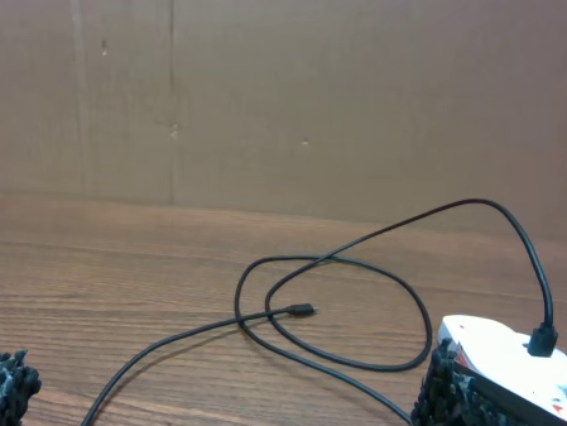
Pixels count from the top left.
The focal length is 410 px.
### Robot, is the black plug seen at column 546, row 335 under 50 centimetres from your finger tips?
Yep.

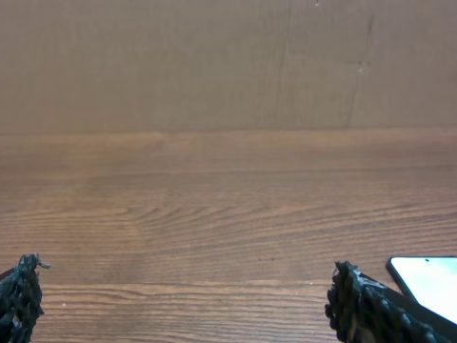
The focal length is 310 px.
### Robot, is the phone seen at column 439, row 280 under 10 centimetres from your finger tips?
Nope.

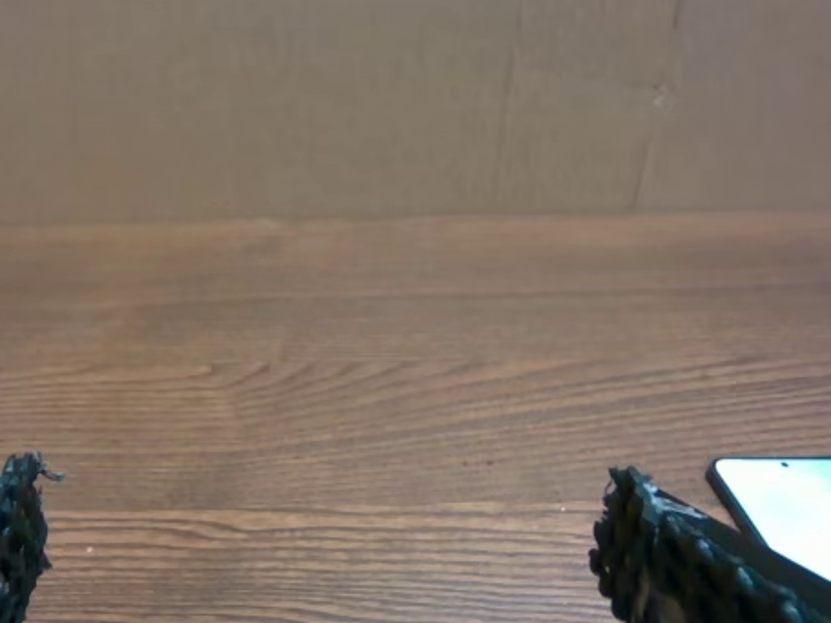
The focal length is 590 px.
### Robot, is the phone seen at column 808, row 503 under 10 centimetres from your finger tips?
Nope.

